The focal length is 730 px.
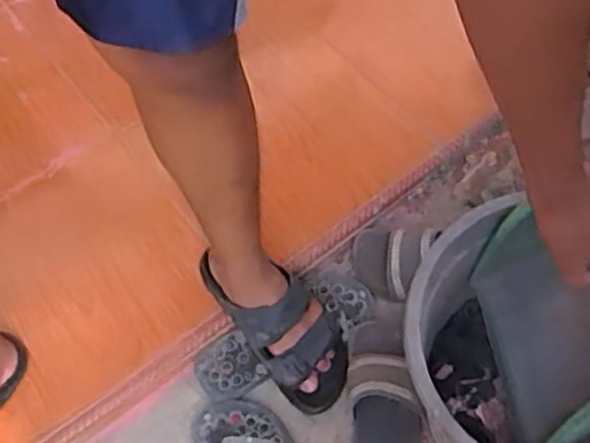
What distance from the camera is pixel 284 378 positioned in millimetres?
1024

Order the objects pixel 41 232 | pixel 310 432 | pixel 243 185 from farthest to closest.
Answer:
pixel 41 232 > pixel 310 432 > pixel 243 185

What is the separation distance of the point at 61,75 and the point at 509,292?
0.930 metres

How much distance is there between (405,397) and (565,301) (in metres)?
0.339

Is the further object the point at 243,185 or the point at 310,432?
the point at 310,432

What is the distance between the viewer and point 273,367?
1.032m

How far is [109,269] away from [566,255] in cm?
74.0

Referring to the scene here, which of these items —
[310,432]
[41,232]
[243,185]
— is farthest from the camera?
[41,232]

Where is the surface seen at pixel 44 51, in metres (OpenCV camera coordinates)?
(-0.455, -0.311, 1.389)

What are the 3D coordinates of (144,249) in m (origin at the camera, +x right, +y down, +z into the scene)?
(-0.231, 0.044, 1.156)

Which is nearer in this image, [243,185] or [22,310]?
[243,185]

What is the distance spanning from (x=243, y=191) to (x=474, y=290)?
1.053 feet

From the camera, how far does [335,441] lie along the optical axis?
100.4 cm

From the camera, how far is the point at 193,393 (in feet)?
3.455

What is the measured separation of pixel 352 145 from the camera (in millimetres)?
1224

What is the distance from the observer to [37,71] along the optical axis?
136.2 cm

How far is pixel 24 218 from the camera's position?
1.204 m

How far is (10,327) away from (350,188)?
0.549 meters

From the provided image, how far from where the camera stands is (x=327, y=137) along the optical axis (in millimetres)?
1230

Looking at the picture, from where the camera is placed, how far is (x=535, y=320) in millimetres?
745

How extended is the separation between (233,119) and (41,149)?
0.643 metres

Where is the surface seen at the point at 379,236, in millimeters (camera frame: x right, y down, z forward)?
(133, 24, 1128)
